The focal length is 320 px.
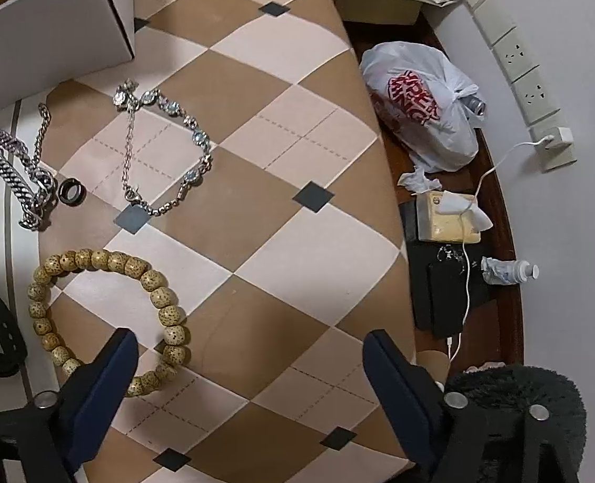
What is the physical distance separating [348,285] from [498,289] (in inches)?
27.59

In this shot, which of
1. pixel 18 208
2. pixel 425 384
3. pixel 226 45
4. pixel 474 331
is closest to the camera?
pixel 425 384

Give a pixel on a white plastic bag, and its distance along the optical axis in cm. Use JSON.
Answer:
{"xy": [421, 109], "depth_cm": 49.8}

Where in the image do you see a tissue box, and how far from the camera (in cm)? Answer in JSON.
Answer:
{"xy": [446, 219], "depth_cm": 57.5}

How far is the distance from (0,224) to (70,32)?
0.107 meters

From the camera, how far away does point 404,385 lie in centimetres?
8.2

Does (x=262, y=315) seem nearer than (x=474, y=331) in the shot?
Yes

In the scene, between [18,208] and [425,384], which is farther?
[18,208]

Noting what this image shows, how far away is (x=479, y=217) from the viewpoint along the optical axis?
1.828 ft

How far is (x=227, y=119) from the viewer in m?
0.148

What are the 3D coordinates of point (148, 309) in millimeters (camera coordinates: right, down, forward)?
(-66, 31, 133)

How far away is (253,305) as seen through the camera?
0.466ft

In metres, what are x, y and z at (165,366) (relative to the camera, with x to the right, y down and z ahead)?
(-0.057, 0.056, 0.127)

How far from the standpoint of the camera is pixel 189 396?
132 mm

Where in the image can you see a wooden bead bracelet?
(104, 313)

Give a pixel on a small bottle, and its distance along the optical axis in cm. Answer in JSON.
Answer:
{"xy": [509, 269], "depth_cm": 56.7}

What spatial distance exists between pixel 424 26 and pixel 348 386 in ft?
2.812

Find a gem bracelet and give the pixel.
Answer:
(168, 146)

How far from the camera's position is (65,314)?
12.3 centimetres

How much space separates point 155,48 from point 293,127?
9.1cm

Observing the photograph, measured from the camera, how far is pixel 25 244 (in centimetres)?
12.2

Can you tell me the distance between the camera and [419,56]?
1.852 feet
